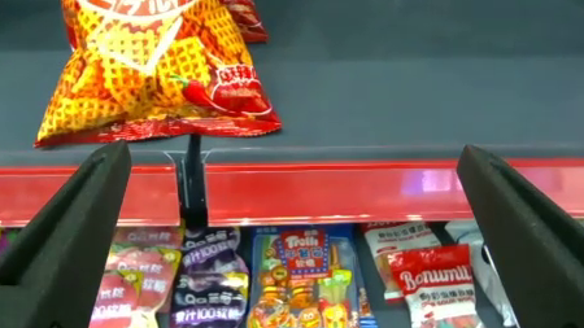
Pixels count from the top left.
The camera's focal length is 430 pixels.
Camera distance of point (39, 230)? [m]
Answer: 0.084 m
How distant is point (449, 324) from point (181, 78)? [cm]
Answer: 44.6 cm
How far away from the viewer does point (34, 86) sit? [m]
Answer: 0.264 m
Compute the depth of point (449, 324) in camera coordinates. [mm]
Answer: 507 mm
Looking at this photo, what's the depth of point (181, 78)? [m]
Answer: 0.210 m
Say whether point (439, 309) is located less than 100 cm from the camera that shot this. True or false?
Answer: True
